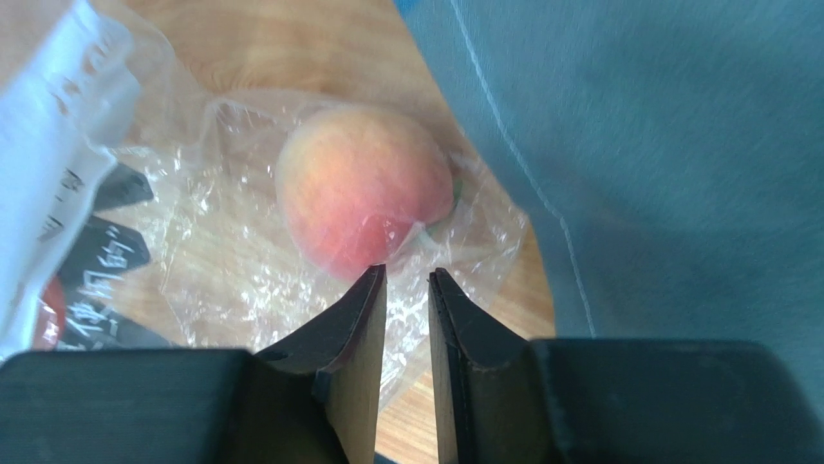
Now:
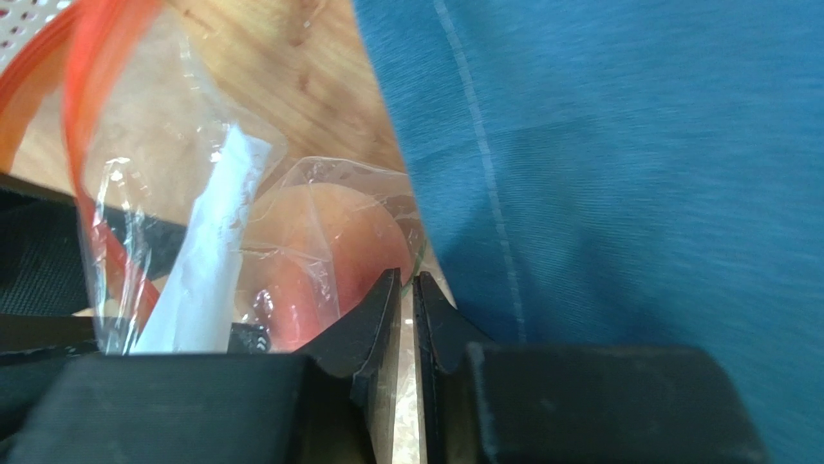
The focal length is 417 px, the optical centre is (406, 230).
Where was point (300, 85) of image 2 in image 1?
out of view
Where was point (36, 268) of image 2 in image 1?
out of view
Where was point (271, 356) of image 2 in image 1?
on the gripper
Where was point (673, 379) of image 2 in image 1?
on the gripper
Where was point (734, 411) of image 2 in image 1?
on the gripper
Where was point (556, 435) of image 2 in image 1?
on the gripper
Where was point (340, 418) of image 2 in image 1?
on the gripper
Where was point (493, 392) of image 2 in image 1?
on the gripper
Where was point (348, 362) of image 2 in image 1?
on the gripper
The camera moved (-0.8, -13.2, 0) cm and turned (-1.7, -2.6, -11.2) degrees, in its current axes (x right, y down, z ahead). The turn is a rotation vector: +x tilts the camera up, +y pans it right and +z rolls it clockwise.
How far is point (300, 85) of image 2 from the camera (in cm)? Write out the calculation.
In image 1: out of view, so can't triangulate
Estimated depth ≈ 20.3 cm
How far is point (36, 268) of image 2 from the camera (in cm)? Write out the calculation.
In image 1: out of view, so can't triangulate
Estimated depth ≈ 14.7 cm
